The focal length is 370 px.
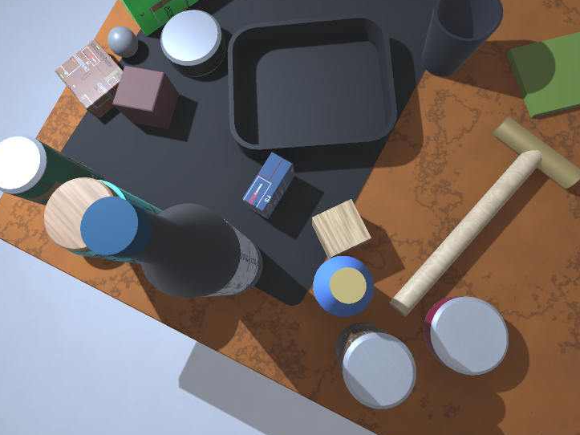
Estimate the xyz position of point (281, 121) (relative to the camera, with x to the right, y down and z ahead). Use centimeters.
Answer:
(-1.2, -13.1, 51.2)

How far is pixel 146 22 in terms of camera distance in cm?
53.4

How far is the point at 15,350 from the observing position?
119.2cm

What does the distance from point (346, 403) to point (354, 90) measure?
15.81 inches

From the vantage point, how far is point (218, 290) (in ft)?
1.059

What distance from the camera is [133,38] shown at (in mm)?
524

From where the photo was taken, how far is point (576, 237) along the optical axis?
0.465 meters

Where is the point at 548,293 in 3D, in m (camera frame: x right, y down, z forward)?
(0.311, 0.092, 0.454)

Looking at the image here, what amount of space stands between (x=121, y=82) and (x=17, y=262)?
3.579ft

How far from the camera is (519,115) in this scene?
0.498 metres

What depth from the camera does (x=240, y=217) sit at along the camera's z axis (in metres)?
0.493

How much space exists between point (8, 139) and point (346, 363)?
0.419 m

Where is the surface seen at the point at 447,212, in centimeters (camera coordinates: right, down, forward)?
(20.0, -0.7, 48.0)

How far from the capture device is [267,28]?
0.500 m

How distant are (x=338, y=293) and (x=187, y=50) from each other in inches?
15.33

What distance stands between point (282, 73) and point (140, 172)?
24.0cm

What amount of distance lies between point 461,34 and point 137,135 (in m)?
0.457

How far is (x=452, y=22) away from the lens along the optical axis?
19.20 inches
